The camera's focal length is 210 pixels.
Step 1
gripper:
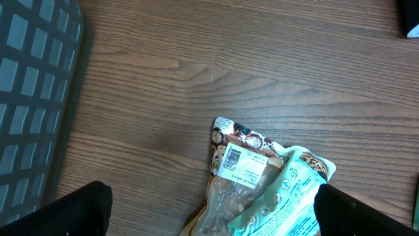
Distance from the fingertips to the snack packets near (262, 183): 6 in.
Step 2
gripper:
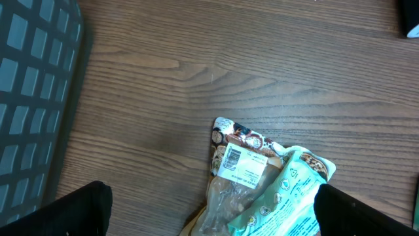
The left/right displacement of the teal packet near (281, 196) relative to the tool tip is 3 in to the right.
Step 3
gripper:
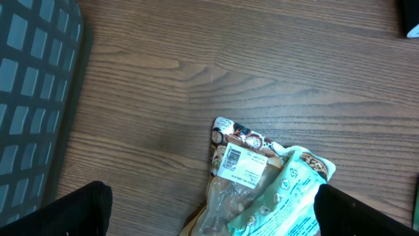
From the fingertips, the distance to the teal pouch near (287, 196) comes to 6 in.
